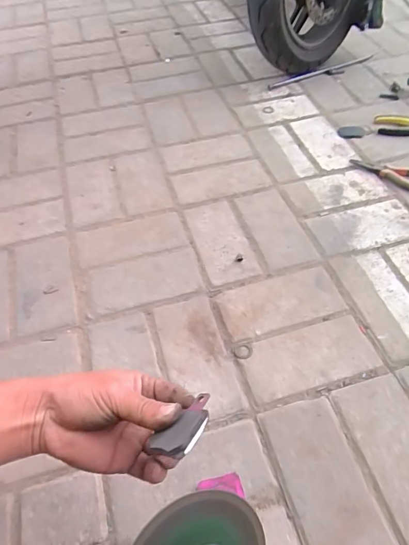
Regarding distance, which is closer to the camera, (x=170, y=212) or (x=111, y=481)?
(x=111, y=481)

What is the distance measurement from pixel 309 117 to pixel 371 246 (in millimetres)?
396

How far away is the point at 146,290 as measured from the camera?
2.065 ft

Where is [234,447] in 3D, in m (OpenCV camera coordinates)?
(0.037, 0.214, 0.490)

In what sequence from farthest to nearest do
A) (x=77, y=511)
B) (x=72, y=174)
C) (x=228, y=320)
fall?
(x=72, y=174)
(x=228, y=320)
(x=77, y=511)

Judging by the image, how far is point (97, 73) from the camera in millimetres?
1071

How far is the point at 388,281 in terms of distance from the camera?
630 millimetres

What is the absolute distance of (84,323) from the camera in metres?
0.600

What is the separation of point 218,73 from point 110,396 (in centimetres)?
96.7

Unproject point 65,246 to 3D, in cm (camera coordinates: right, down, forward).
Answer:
(-24.2, -4.5, 69.8)

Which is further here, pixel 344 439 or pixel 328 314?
pixel 328 314

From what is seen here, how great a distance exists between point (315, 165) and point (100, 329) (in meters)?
0.526

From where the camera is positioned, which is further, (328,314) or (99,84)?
(99,84)

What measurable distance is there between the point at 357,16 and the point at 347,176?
1.622ft

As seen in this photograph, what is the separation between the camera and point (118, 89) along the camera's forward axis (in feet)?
3.335

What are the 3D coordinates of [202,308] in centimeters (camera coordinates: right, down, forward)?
(-0.4, 5.5, 60.9)

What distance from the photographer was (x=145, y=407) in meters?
0.299

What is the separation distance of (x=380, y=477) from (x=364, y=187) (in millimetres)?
507

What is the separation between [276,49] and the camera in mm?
913

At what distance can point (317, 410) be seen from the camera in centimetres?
50.7

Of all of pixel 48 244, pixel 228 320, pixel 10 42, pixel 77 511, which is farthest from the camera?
pixel 10 42

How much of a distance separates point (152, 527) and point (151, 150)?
75.0 cm

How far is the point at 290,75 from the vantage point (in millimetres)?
996
